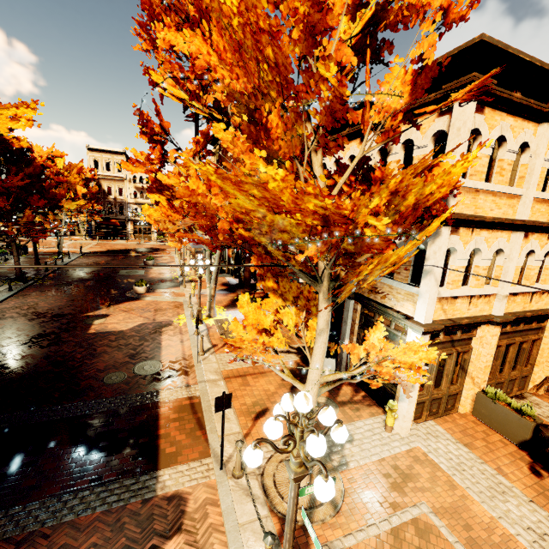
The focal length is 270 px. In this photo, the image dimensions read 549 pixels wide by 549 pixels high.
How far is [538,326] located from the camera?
9.76 meters

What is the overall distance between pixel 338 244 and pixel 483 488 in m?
7.08

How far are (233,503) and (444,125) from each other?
976cm

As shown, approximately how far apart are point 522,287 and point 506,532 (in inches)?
251

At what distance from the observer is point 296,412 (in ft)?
12.0

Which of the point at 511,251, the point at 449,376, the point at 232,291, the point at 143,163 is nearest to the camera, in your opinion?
the point at 511,251

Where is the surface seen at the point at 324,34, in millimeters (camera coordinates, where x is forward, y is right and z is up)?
(3367, 616, 2941)

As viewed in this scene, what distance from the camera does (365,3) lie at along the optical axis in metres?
4.06

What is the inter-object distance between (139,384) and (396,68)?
1093 cm

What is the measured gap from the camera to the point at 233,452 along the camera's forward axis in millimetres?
6891

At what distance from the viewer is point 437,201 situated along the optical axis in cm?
481

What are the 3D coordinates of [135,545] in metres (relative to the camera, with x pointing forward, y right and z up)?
(4.96, -2.51, -4.91)

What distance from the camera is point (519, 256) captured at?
8.21m

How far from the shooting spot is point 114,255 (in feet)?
108

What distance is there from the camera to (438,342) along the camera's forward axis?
26.5 ft

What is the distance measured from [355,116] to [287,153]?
1.55 metres

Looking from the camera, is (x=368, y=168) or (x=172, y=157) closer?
(x=368, y=168)

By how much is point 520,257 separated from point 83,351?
52.4ft

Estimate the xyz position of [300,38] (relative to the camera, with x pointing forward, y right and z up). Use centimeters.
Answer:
(352, 34, 303)

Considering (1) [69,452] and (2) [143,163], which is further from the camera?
(2) [143,163]

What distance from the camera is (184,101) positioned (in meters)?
11.3

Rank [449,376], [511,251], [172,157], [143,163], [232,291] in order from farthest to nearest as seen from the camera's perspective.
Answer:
[232,291], [172,157], [143,163], [449,376], [511,251]

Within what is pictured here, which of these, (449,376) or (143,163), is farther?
(143,163)
